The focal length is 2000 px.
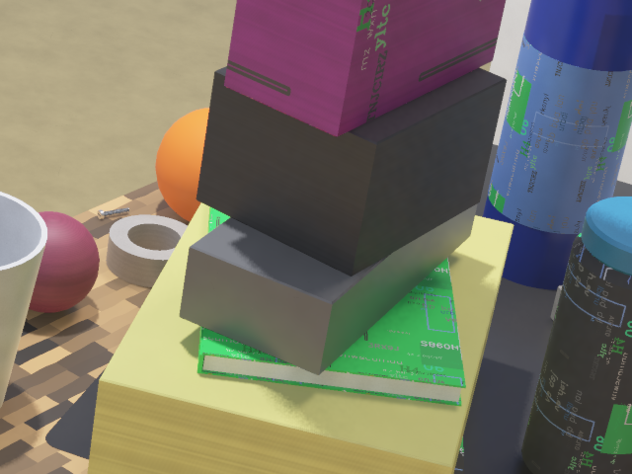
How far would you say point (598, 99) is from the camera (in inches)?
46.43

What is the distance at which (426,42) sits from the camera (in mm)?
929

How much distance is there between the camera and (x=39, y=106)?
2813 millimetres

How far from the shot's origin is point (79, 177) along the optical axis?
8.682 feet

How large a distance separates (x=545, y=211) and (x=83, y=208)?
142.6cm

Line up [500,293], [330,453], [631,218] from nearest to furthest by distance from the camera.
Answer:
[330,453] → [631,218] → [500,293]

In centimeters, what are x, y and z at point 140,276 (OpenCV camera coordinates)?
(-10.2, 2.3, 116.5)

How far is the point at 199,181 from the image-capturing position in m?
0.965

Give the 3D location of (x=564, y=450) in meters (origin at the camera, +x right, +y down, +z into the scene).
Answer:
(0.128, 0.110, 1.031)

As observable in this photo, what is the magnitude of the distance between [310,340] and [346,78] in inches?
4.91

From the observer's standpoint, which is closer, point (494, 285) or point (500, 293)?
point (494, 285)

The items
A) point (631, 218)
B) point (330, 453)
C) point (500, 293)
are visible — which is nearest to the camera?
point (330, 453)

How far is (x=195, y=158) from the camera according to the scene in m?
1.200

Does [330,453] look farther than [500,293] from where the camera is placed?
No

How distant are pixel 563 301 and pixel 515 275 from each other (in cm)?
22.6

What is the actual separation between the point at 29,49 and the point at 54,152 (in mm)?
329

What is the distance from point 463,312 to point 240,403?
15.7cm

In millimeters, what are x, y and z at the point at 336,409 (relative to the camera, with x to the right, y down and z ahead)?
(9, 80, 924)

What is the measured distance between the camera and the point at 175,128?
4.003ft

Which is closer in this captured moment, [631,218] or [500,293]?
[631,218]

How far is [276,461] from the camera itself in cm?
91.6

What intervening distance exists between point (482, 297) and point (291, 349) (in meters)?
0.149

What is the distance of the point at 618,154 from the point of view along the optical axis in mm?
1214
